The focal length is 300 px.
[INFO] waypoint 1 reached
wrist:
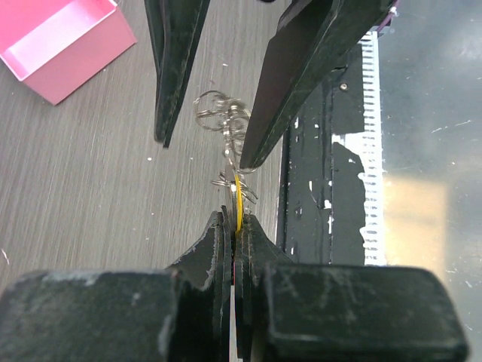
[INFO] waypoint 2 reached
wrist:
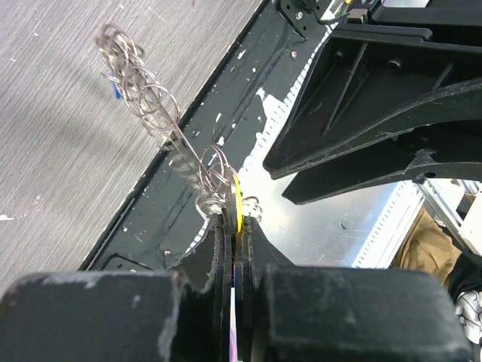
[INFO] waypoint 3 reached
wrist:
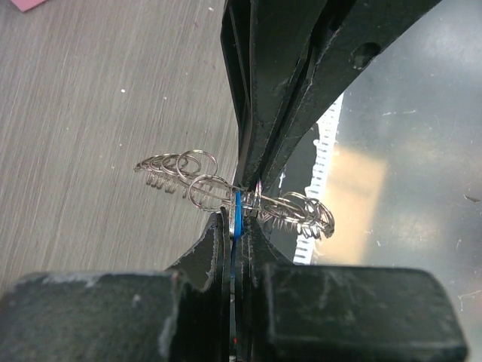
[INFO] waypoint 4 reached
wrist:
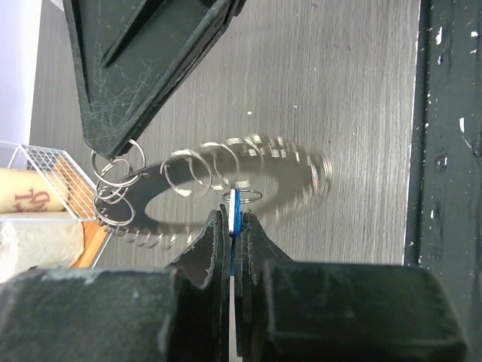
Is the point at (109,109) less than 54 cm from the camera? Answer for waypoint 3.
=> yes
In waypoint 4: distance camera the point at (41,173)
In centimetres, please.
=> Estimated at 48.1 cm.
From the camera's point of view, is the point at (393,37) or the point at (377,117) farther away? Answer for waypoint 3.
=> The point at (377,117), by depth.
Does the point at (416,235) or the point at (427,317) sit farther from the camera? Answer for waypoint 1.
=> The point at (416,235) is the farther one.
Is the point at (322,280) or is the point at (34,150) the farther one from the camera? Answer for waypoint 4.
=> The point at (34,150) is further.
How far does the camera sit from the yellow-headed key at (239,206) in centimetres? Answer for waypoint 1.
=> Roughly 11.7 cm.
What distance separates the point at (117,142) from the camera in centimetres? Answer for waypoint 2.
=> Roughly 36.0 cm.
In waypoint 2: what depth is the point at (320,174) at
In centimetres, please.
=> Somewhere near 18.1 cm.
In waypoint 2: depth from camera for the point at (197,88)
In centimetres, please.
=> 39.5 cm or so.
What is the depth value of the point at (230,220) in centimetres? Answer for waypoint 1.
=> Its depth is about 12.3 cm.
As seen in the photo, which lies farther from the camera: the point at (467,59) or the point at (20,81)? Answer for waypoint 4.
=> The point at (20,81) is farther.
